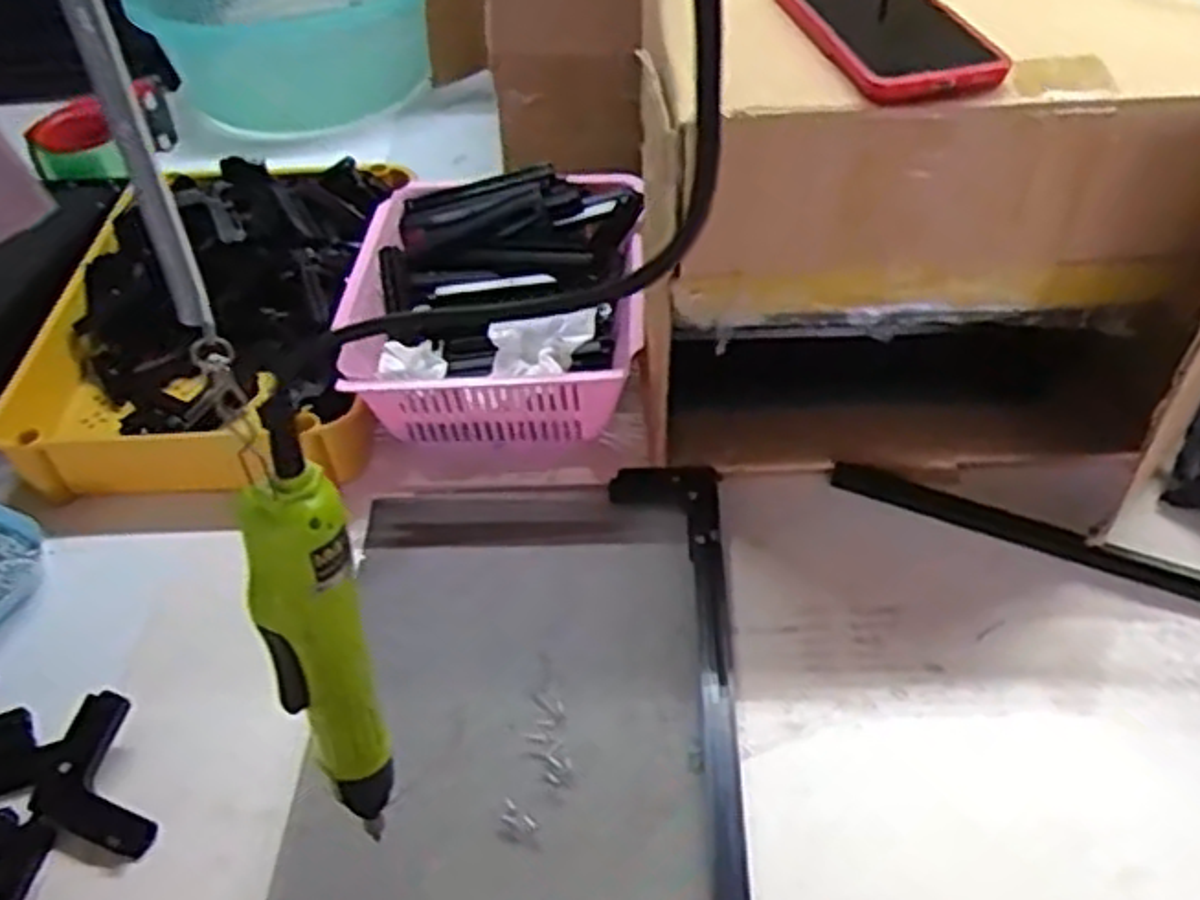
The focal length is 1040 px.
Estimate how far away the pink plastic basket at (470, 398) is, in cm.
81.3
